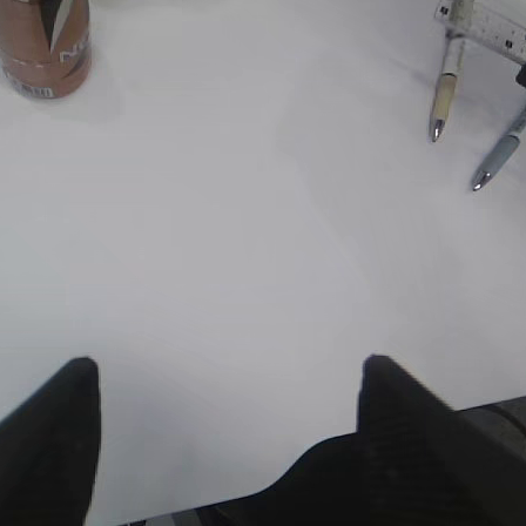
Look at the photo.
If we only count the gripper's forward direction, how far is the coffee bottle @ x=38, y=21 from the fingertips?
0.219 m.
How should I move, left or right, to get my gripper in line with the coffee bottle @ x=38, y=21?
Left.
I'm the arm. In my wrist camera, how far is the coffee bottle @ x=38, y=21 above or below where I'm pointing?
Up 0.073 m.
